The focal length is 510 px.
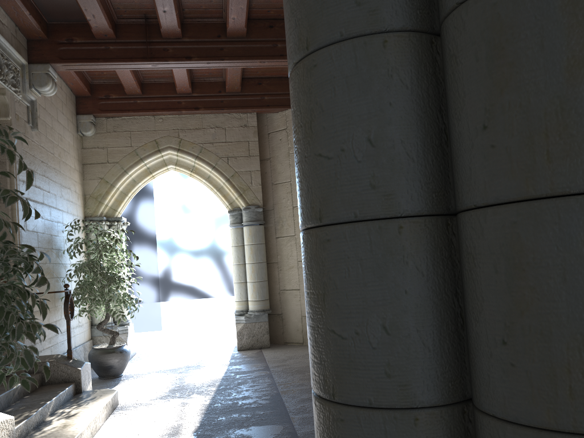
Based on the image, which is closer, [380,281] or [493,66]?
[493,66]

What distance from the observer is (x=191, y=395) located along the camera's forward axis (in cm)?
411

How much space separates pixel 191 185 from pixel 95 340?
3.04 metres

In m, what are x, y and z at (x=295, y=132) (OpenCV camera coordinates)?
(0.00, -0.16, 0.73)

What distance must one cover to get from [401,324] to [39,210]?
456 centimetres

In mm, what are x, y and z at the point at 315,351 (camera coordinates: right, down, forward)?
(32, 150, 696)

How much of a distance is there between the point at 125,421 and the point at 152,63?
3.10 meters

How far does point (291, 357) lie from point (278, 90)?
127 inches

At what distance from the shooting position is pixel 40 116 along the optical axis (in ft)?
15.4

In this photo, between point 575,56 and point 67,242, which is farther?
point 67,242

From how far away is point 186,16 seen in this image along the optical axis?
4612 mm

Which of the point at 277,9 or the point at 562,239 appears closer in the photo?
the point at 562,239

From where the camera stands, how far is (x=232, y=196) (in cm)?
636

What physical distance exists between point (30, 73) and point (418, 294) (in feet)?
15.8

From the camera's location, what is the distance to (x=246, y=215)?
6.27 metres

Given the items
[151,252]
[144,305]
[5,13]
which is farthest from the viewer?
[144,305]

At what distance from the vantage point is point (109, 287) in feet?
15.9

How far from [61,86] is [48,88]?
3.38ft

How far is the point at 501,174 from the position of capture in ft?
1.75

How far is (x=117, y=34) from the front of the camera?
4.57m

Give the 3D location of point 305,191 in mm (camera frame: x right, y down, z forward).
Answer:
(19, -71, 697)

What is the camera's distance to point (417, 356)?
61cm

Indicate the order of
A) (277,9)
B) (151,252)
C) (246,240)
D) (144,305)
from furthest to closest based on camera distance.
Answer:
(144,305) → (151,252) → (246,240) → (277,9)
